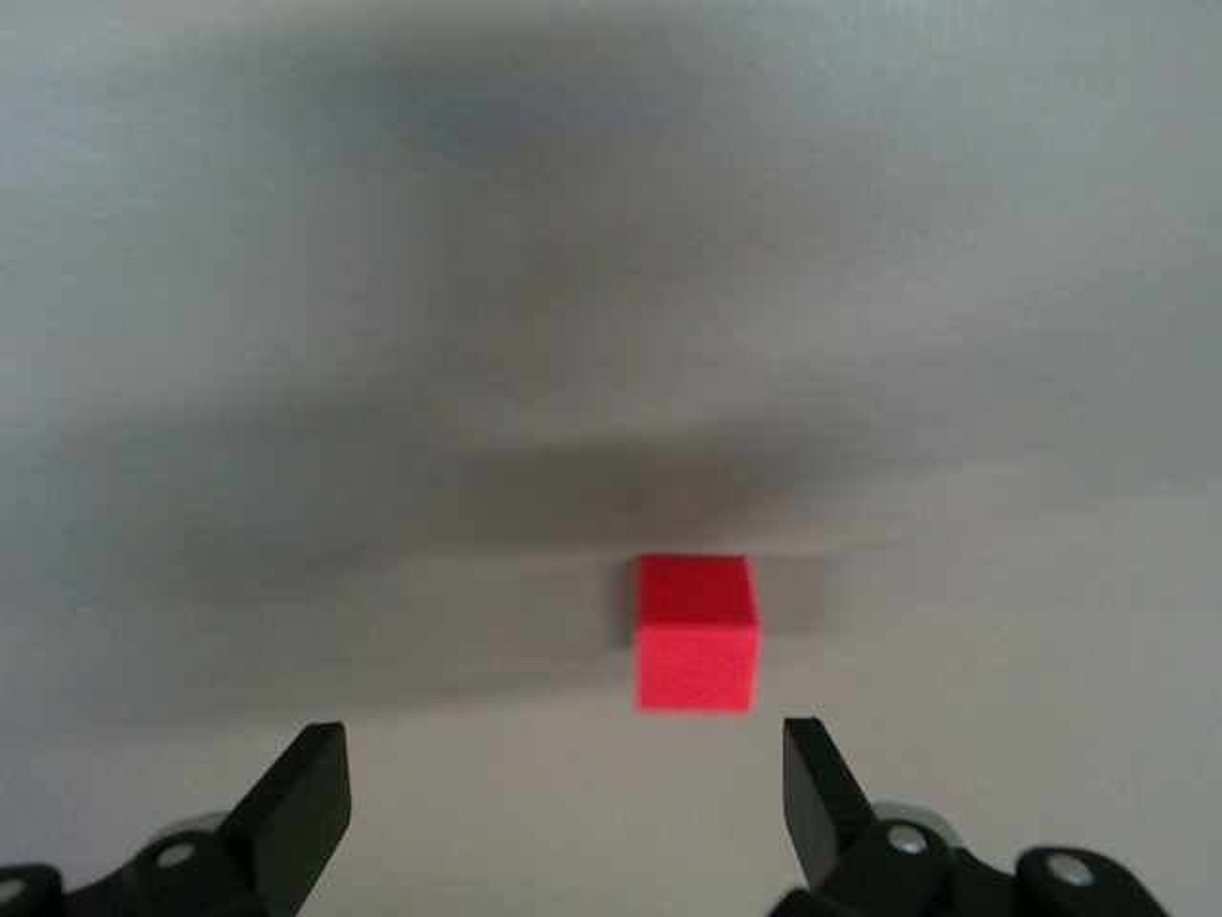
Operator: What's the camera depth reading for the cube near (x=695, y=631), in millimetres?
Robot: around 211 millimetres
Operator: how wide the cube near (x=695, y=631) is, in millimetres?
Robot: around 35 millimetres
